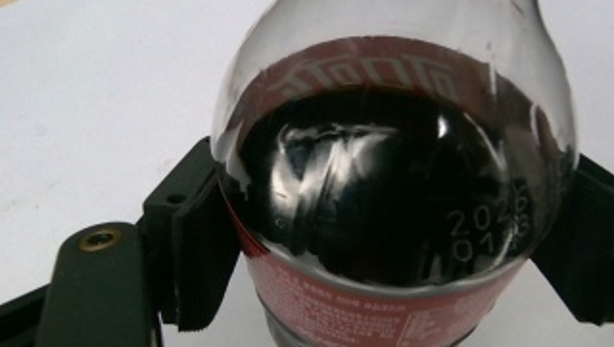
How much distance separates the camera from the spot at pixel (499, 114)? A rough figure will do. 6 cm
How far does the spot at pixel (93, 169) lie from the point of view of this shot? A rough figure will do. 24 cm
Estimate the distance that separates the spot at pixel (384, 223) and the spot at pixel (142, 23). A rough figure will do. 30 cm
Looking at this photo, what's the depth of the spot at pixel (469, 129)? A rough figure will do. 6 cm
